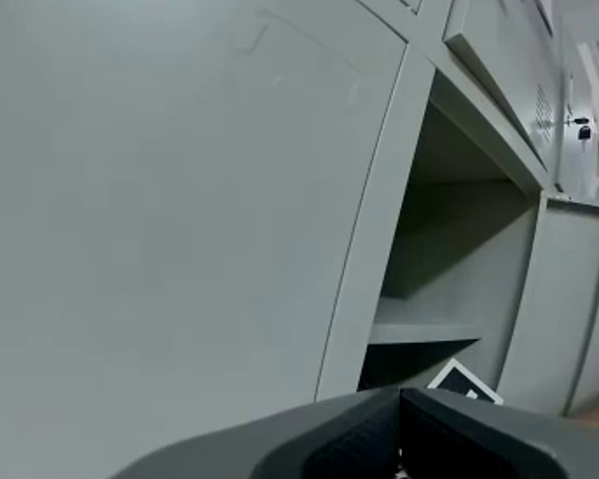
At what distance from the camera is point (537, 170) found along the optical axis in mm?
234

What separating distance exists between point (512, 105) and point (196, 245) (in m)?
0.293

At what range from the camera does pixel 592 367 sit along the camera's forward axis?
0.533ft

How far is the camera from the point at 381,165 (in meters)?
0.150

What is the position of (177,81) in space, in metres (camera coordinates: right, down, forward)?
(-0.055, -0.066, 0.108)

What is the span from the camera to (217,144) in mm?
117

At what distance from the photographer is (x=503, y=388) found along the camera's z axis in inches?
9.63

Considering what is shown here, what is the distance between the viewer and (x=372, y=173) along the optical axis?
148mm

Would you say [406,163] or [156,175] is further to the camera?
[406,163]

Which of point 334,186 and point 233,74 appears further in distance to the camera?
point 334,186

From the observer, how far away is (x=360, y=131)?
14.3 centimetres

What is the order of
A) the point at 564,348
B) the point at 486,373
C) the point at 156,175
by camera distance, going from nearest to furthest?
1. the point at 156,175
2. the point at 564,348
3. the point at 486,373

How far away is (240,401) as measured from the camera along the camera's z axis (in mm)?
126

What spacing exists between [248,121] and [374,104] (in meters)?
0.074

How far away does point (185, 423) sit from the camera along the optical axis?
11.5 centimetres

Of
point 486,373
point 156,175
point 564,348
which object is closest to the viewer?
point 156,175

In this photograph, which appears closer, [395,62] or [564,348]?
[395,62]

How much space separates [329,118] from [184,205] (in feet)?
0.268

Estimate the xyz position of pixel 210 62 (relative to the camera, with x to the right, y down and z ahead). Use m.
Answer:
(-0.044, -0.078, 0.112)

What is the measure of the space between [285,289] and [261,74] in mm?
103

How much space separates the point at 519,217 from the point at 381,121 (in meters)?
0.296

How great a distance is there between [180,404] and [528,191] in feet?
1.355

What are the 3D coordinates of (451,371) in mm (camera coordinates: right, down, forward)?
(129, 120, 190)
